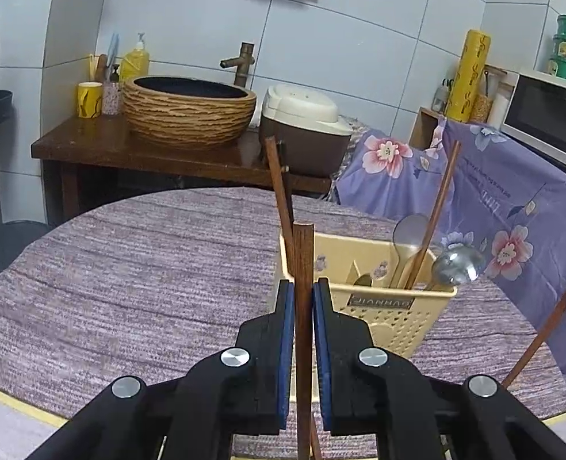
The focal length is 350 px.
greater camera distance (the yellow basket at [384, 309], point [152, 140]) = Point [152, 140]
camera-to-point [51, 272] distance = 378 millimeters
d(point [107, 56], the yellow basket at [384, 309]) = 1195 millimeters
range to point [56, 162] = 854 millimeters
point [162, 198] distance from lens = 614 millimeters
point [107, 56] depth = 997 millimeters
estimated depth of point [318, 81] = 1214 millimeters
